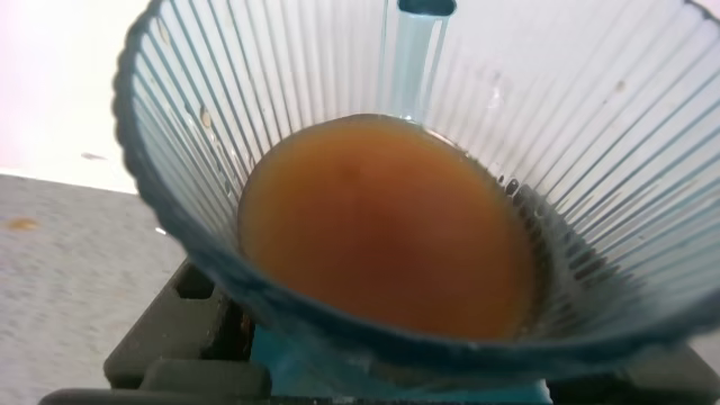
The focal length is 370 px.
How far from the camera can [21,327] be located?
10.24 inches

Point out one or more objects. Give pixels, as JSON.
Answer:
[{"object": "liquid", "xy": [383, 225]}, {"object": "ribbed cup", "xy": [609, 169]}]

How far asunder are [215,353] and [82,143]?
32.2 cm

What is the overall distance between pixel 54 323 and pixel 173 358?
11.17 inches

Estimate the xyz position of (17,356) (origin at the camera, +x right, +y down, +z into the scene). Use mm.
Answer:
(-234, 103, 250)

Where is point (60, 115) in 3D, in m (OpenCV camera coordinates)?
(-0.234, -0.072, 0.284)

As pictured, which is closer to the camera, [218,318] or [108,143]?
[218,318]

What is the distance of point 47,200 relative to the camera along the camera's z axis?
321 mm

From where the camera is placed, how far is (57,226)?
0.310 meters

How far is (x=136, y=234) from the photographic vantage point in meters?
0.324

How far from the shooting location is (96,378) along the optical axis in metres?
0.253

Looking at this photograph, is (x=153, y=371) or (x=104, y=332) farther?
(x=104, y=332)

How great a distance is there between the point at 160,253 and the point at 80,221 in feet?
0.248

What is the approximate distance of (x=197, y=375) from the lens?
6.2 cm

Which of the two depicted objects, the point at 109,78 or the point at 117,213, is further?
the point at 117,213

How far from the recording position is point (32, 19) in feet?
0.752

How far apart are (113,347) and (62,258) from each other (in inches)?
3.59

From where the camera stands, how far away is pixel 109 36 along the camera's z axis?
0.783ft
